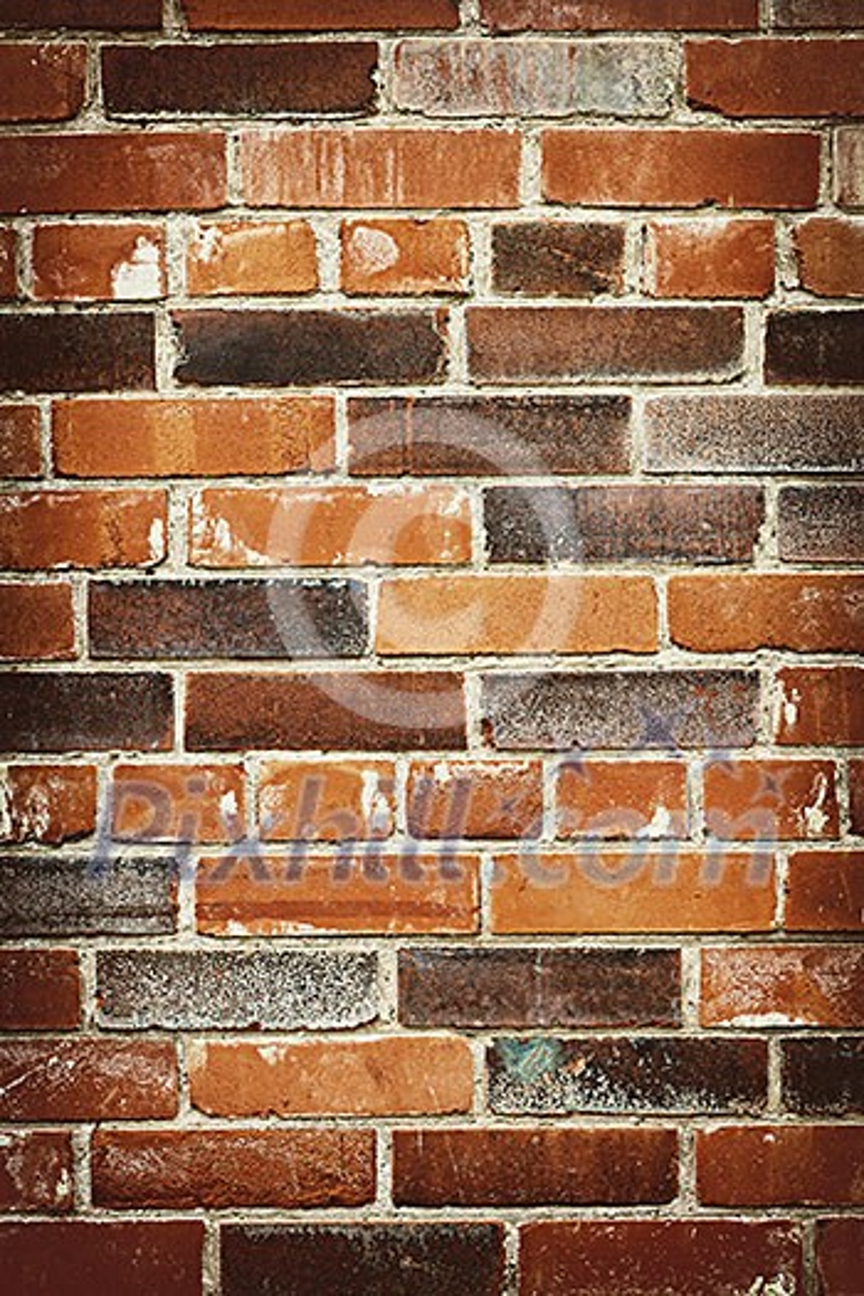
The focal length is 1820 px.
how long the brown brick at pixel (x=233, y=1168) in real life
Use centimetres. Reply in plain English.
At full length, the brown brick at pixel (x=233, y=1168) measures close to 20.5 centimetres.
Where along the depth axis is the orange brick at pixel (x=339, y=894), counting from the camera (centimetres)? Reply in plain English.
The orange brick at pixel (x=339, y=894) sits 133.4 centimetres from the camera.
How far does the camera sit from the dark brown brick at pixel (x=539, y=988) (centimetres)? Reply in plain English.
Relative to the camera, the dark brown brick at pixel (x=539, y=988) sits at a depth of 133.6 centimetres.
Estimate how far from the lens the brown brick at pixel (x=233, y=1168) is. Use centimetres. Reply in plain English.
From the lens, the brown brick at pixel (x=233, y=1168) is about 133.6 centimetres away.
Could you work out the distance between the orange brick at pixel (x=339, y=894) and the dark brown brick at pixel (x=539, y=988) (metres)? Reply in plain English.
The orange brick at pixel (x=339, y=894) and the dark brown brick at pixel (x=539, y=988) are 0.162 metres apart.
